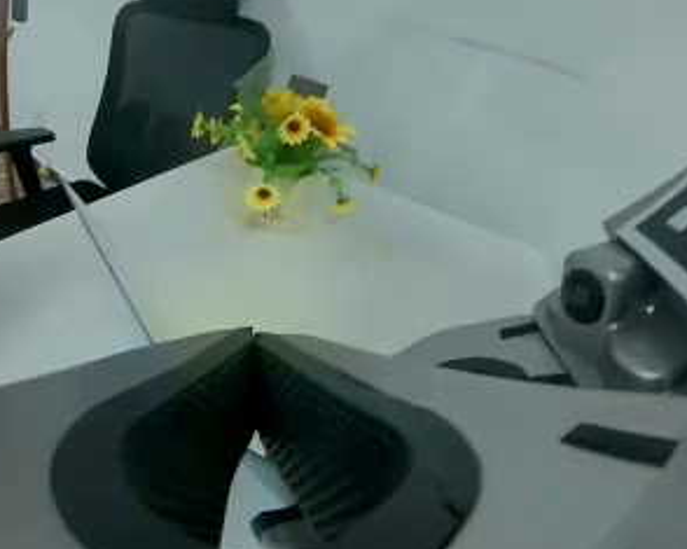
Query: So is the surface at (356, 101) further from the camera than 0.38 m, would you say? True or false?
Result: true
